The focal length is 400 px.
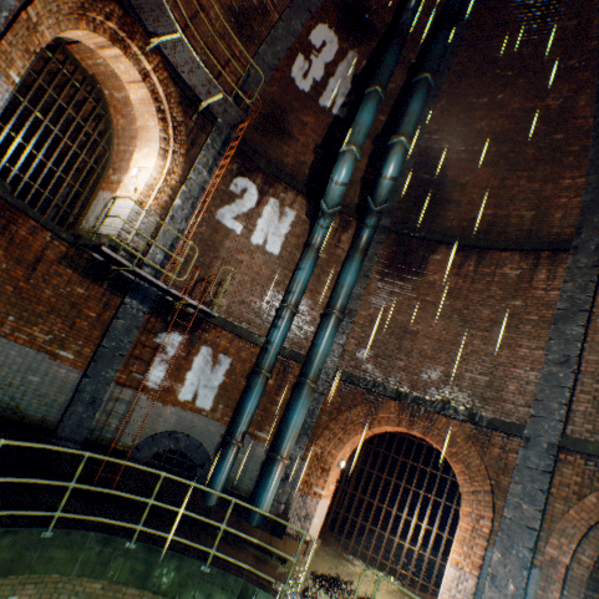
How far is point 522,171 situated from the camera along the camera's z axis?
1240 centimetres

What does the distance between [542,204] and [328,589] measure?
37.8 ft

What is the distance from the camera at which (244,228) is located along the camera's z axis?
11.9m

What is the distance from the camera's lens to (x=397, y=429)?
11.0 m

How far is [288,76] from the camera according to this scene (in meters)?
12.6

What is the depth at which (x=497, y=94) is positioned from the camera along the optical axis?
42.0ft

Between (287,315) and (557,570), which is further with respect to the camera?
(287,315)

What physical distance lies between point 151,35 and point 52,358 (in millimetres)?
7835

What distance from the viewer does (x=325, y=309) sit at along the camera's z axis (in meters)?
11.7

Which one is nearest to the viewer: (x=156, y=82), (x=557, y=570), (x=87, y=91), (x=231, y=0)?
(x=557, y=570)

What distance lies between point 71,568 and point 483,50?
16229 mm

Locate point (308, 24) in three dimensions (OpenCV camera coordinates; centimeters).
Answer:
(19, -801, 1237)

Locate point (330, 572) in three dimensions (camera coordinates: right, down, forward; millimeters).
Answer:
(778, 7022, 9823)

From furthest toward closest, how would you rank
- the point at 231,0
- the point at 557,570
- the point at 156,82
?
the point at 231,0, the point at 156,82, the point at 557,570

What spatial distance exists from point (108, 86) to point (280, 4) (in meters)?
5.36

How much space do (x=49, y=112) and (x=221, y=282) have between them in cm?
628

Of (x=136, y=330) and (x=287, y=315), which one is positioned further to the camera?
(x=287, y=315)

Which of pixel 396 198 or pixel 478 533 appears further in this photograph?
pixel 396 198

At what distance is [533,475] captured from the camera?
28.5ft

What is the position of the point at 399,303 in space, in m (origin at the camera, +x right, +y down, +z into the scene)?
(2.91, 0.17, 12.15)

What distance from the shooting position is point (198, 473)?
1010 centimetres

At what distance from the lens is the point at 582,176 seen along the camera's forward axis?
11442 mm

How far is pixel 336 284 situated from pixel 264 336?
105 inches
